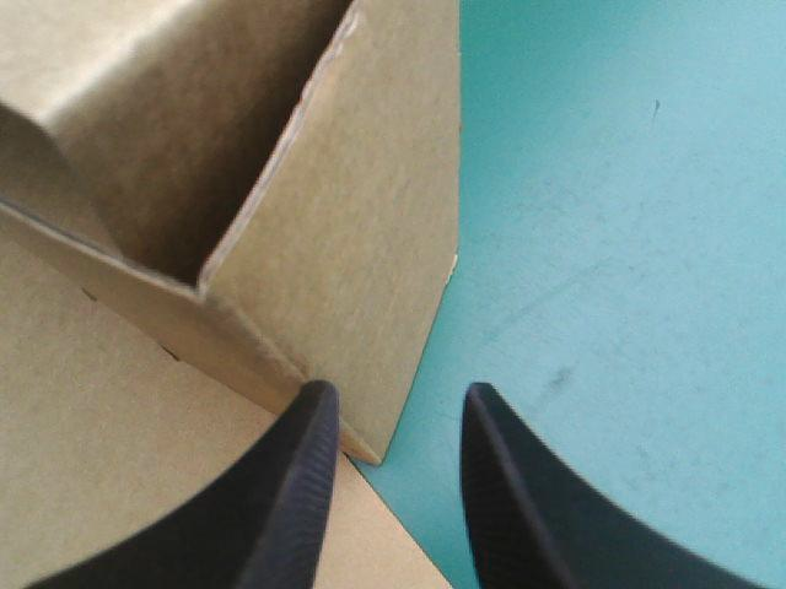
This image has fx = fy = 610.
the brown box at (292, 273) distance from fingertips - 4 centimetres
